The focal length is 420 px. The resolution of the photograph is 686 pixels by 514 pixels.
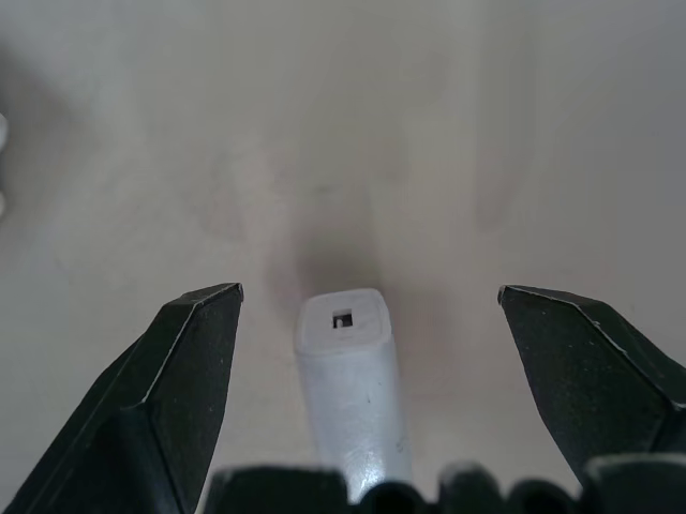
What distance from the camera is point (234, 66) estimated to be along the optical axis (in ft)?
0.34

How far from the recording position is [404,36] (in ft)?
0.34

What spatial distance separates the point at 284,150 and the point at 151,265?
0.05 metres

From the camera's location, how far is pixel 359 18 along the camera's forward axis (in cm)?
10.2

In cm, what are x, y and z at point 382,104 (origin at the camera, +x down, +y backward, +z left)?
(-3.9, -10.8, -1.1)

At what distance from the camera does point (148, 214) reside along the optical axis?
0.12m

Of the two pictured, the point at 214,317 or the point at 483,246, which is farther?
the point at 483,246

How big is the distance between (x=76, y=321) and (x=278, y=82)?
90 mm

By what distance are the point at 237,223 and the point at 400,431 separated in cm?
6.9

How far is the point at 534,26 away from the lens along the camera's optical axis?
0.10 meters

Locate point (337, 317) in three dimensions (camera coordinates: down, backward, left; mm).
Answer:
(14, -100, 0)

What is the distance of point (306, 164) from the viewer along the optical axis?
112 millimetres

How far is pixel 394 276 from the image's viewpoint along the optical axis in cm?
12.1

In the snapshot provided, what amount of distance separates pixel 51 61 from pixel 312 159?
6.8 centimetres

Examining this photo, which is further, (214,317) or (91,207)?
(91,207)

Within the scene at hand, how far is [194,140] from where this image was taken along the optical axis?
110 mm

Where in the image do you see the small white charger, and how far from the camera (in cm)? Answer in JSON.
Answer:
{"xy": [349, 358], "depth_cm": 9.2}

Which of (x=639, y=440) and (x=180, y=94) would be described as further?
(x=180, y=94)
